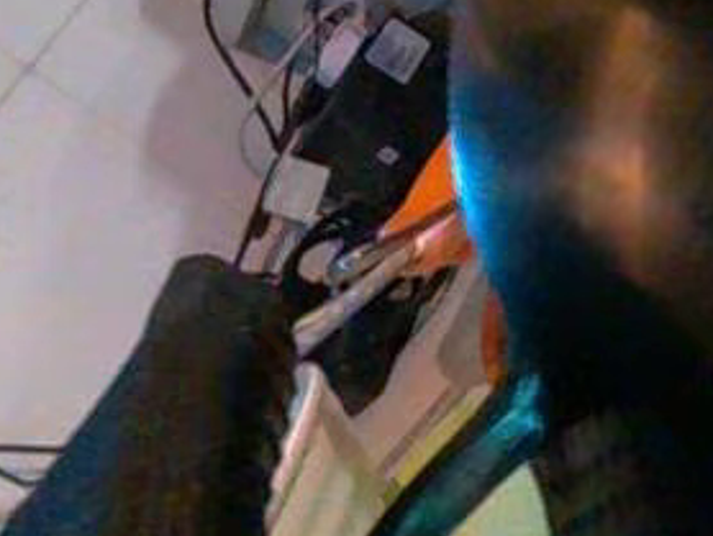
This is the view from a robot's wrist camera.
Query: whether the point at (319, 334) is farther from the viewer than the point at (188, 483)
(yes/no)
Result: Yes.
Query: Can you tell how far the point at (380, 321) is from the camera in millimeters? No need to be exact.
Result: Approximately 571 millimeters.
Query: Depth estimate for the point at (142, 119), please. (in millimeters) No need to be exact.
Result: Approximately 854 millimeters.
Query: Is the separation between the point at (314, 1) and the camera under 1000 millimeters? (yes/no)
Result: Yes.
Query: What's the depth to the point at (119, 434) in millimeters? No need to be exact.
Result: Approximately 72 millimeters.
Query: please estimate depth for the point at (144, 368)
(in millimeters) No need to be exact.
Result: Approximately 79 millimeters.
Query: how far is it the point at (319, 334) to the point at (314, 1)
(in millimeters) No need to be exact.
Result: Approximately 516 millimeters.
